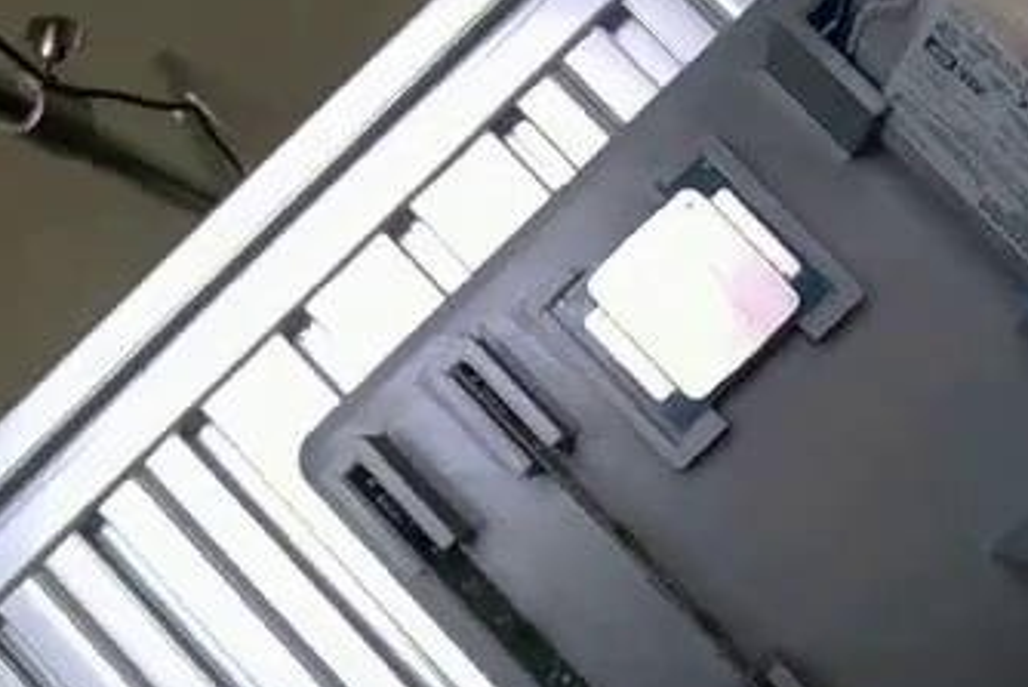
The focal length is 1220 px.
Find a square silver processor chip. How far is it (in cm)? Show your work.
Position in the image: (697, 291)
Edges: (621, 366), (763, 225)
Size in the image = sqrt((763 - 621)^2 + (366 - 225)^2) = 200 px
Real size ≈ 5.0 cm
Distance from the camera = focal length * real size / size in the image = 1220 * 5.0 / 200 = 30.5 cm
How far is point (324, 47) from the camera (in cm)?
118.0
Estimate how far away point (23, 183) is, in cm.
121.6
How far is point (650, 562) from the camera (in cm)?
31.1
